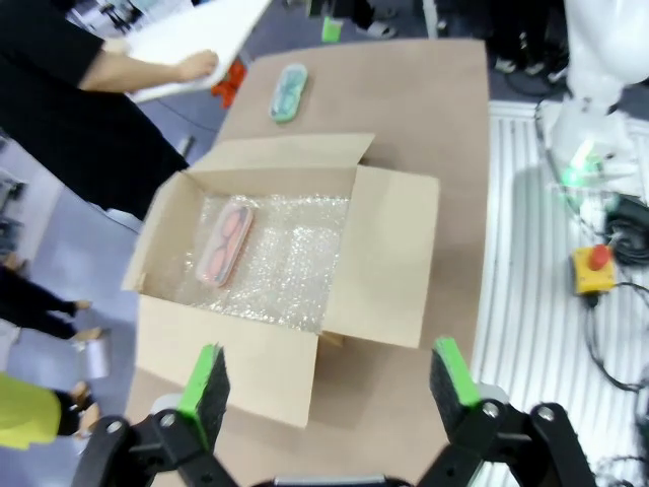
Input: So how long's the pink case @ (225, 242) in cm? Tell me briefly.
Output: The estimated length of the pink case @ (225, 242) is 16.0 centimeters.
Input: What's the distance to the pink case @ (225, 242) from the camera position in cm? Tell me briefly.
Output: Looking through the camera, the pink case @ (225, 242) is about 64.8 centimeters away.
